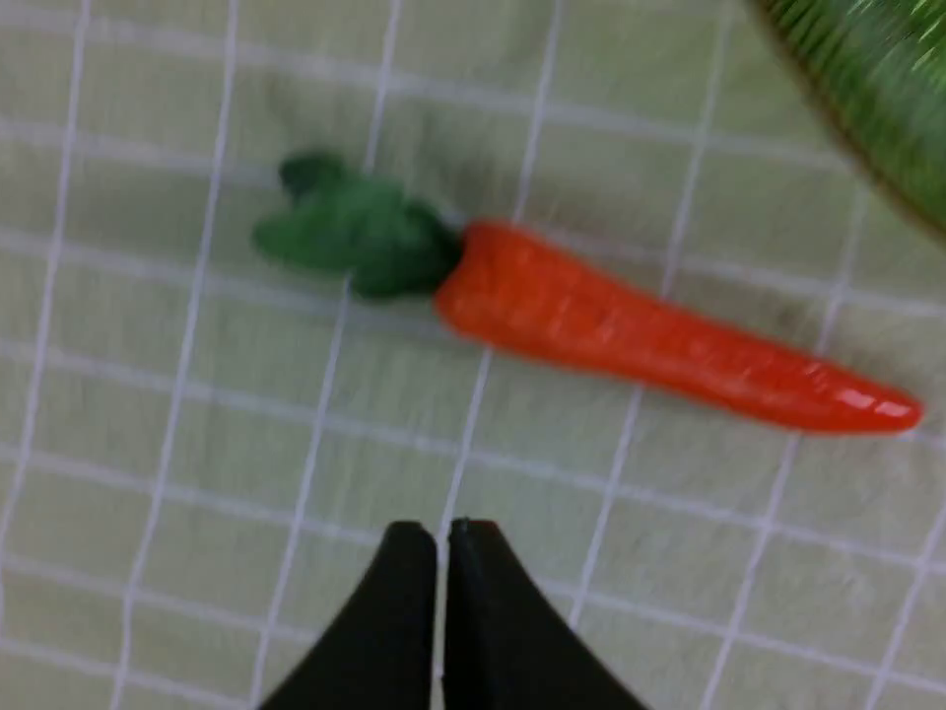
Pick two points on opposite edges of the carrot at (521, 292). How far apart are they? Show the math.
Actual size ≈ 18.3 cm
Edge pixels: (293, 205), (884, 432)
Apparent size = √((884 − 293)² + (432 − 205)²) = 633 px
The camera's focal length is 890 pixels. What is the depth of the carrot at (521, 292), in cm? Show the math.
Depth = focal length × actual size / apparent size = 890 × 18.3 / 633 = 25.7 cm
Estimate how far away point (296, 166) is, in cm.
27.4
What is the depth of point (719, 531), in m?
0.28
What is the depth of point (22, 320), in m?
0.29
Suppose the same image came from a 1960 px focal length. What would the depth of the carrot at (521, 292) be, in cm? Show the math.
Depth = focal length × actual size / apparent size = 1960 × 18.3 / 633 = 56.7 cm
